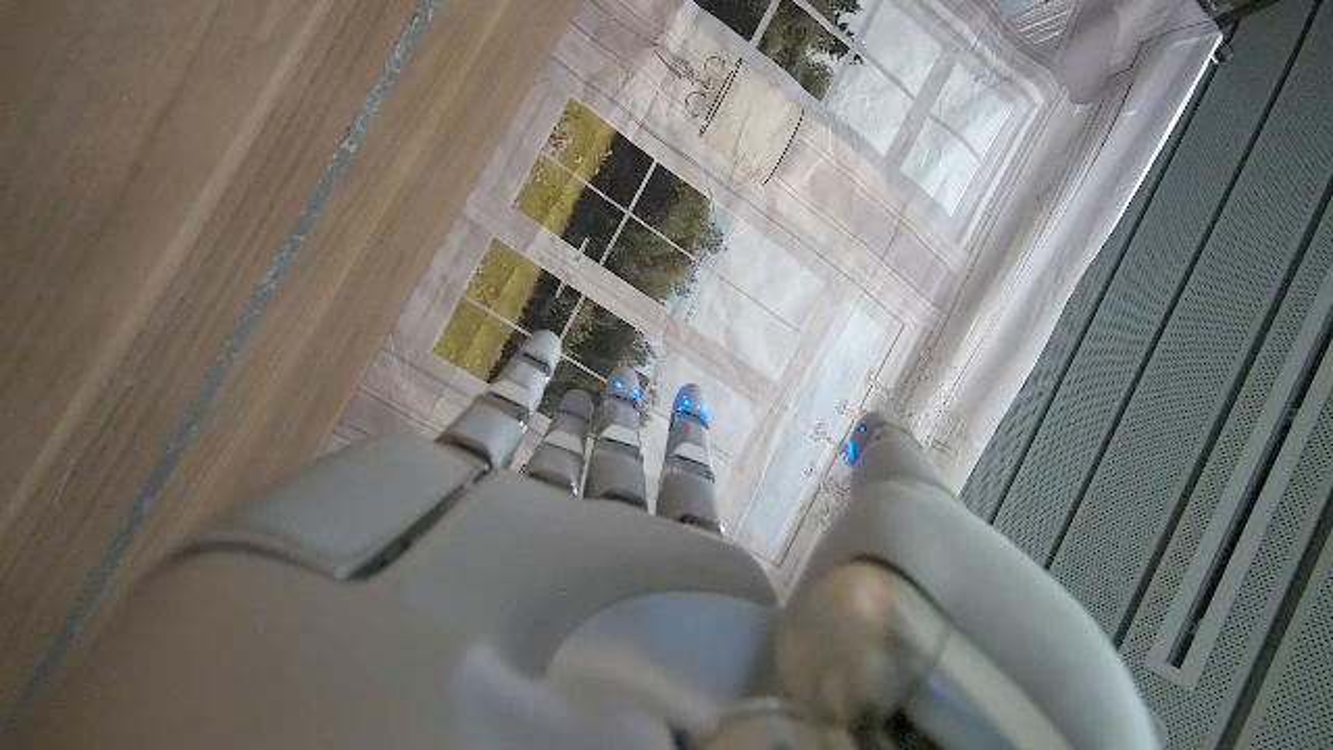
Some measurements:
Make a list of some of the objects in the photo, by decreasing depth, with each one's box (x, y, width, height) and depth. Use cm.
1. gray perforated metal panel: [996, 0, 312, 565], 137.7 cm
2. gray perforated metal panel: [1121, 225, 212, 523], 91.3 cm
3. printed window backdrop: [514, 100, 211, 206], 59.5 cm
4. printed window backdrop: [433, 240, 225, 177], 58.4 cm

